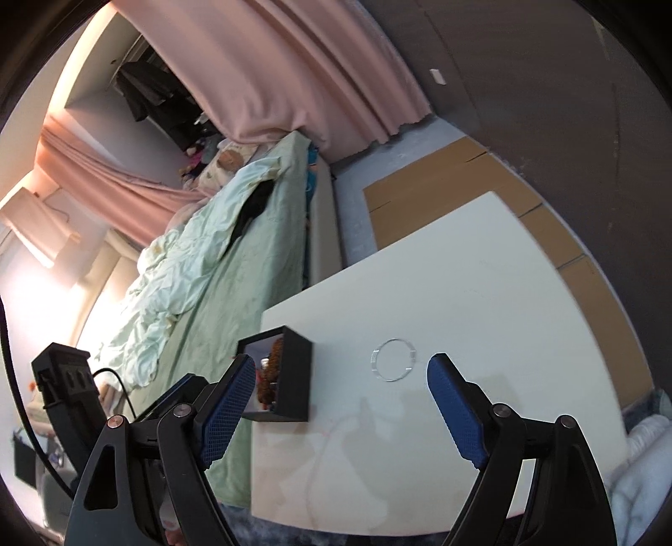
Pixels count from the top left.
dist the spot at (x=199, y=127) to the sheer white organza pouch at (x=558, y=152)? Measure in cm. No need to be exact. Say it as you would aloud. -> no sheer white organza pouch visible
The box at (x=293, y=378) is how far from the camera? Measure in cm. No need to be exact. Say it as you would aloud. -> thirty centimetres
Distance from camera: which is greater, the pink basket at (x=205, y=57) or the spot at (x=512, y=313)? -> not visible
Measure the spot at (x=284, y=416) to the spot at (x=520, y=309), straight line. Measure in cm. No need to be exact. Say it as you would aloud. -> twenty-eight centimetres
